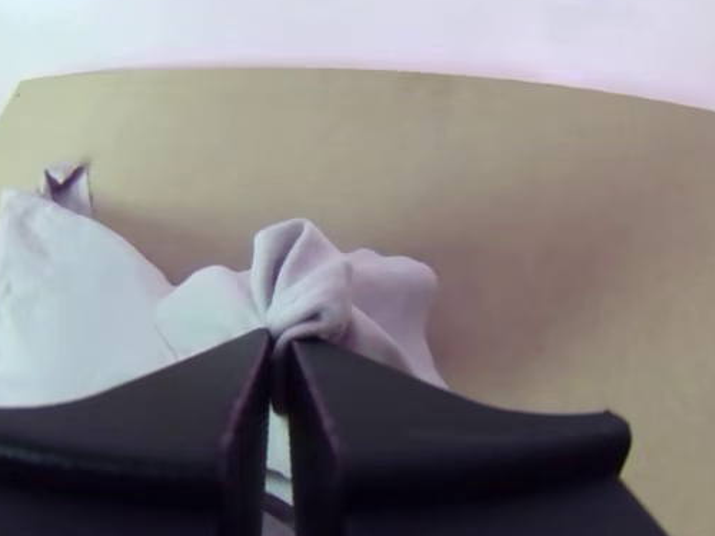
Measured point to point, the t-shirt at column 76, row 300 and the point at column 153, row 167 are 135 millimetres apart.
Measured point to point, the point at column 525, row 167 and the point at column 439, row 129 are 67 millimetres apart.
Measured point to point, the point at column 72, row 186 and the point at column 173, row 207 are 146 millimetres apart.
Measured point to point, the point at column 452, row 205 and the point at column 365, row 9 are 157 millimetres apart.
